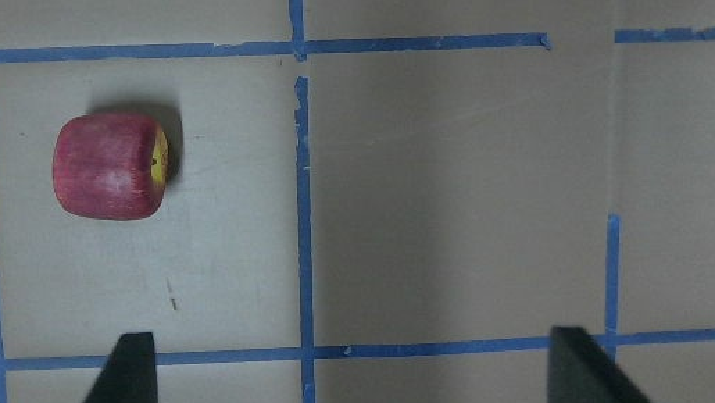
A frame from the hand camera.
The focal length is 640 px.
1. Determine the physical width of the red apple.
about 7.7 centimetres
2. Tell me the distance from the viewpoint to the red apple.
about 42.7 centimetres
